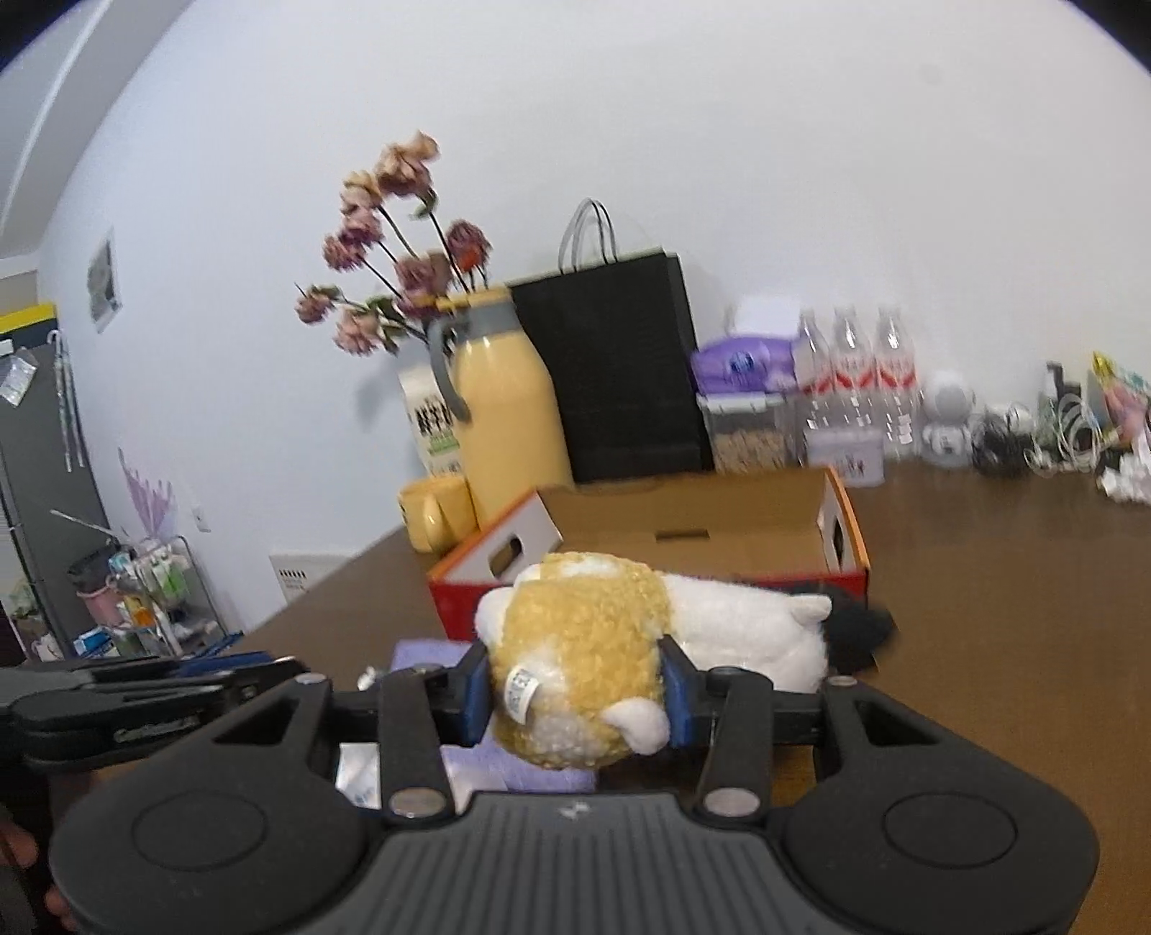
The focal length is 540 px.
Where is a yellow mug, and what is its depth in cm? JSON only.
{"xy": [437, 508], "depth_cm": 63.8}
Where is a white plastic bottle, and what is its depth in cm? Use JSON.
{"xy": [897, 407], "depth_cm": 63.4}
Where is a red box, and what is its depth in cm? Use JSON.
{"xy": [773, 527], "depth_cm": 53.3}
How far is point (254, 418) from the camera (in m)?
1.175
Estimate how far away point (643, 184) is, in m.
0.684
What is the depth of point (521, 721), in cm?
11.4
